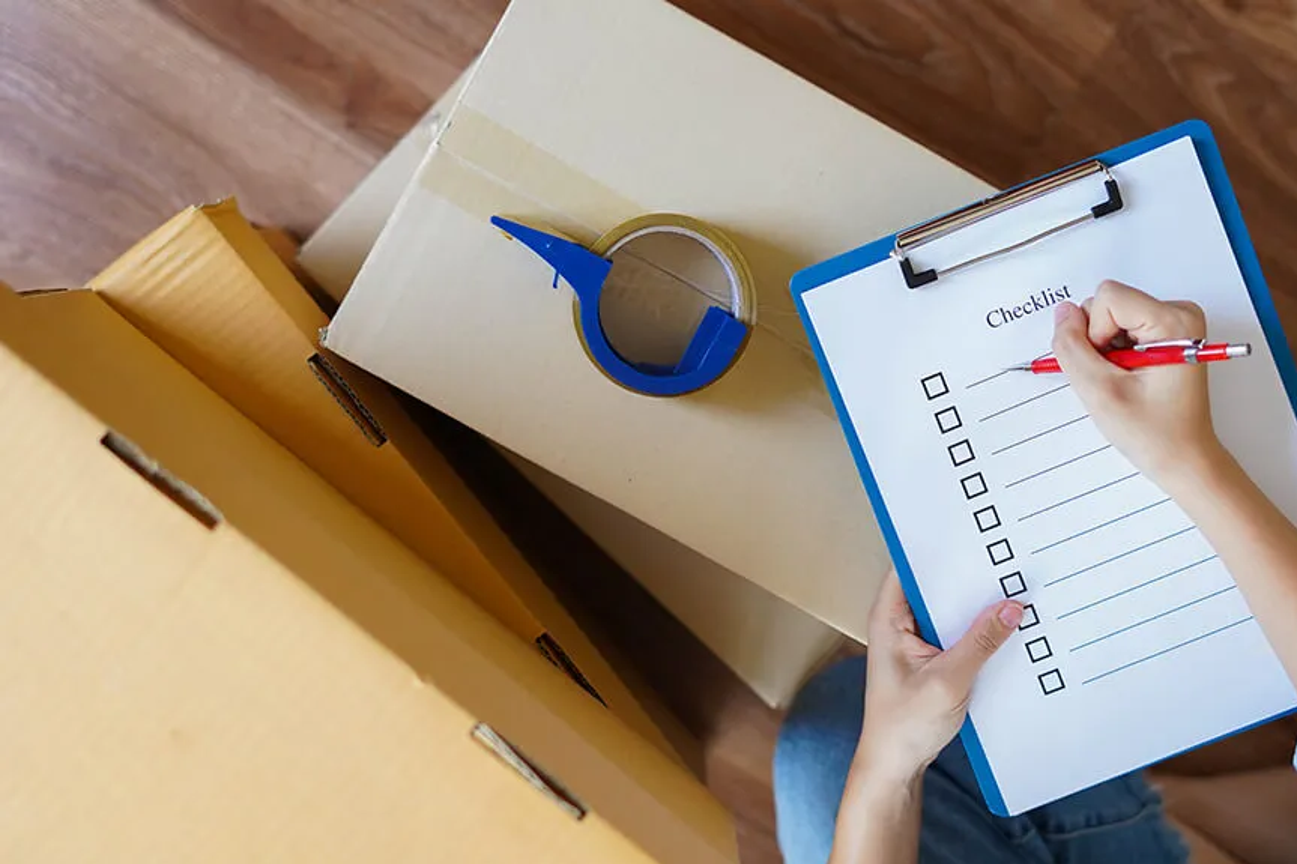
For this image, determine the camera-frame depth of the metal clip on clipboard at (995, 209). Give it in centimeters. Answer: ~70.8 cm
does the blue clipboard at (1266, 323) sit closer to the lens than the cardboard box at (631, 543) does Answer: yep
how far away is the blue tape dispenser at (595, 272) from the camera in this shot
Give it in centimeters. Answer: ~73.1 cm
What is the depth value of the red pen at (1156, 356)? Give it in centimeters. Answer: ~66.4 cm
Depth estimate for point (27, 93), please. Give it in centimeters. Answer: ~103.9 cm
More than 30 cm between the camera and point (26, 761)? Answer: yep
